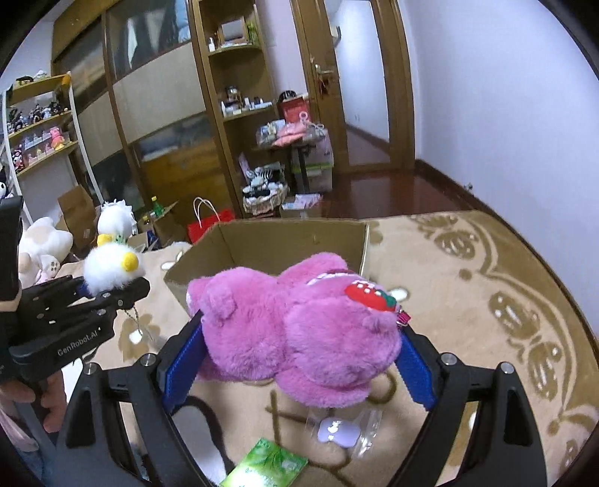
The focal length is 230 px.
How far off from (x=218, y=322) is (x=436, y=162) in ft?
6.732

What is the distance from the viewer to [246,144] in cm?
142.1

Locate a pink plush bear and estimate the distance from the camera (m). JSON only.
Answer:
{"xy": [299, 330], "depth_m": 0.082}

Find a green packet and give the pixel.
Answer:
(265,466)

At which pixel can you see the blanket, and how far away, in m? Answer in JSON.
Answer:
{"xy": [467, 299], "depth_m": 0.264}

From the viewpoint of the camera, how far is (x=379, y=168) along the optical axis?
1940 mm

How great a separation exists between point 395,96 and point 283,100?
3.119 feet

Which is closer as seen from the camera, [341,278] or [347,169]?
[341,278]

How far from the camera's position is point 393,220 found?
0.458 metres

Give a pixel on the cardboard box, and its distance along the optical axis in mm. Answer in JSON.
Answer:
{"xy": [288, 239], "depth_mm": 340}

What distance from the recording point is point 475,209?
1198 millimetres

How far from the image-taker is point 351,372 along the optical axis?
7.5cm

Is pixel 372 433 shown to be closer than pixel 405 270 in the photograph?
Yes

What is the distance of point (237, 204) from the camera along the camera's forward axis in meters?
1.425

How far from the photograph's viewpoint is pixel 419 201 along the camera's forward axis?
1.448 m

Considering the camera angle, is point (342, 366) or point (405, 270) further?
point (405, 270)

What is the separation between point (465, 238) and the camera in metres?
0.375

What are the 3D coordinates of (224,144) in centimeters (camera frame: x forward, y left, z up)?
(119.7, 43.4, 60.3)

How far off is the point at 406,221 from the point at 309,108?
150.9cm

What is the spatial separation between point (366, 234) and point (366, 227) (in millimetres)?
16

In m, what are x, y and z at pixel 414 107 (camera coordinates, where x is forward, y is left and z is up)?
(1.570, -1.014, 1.244)
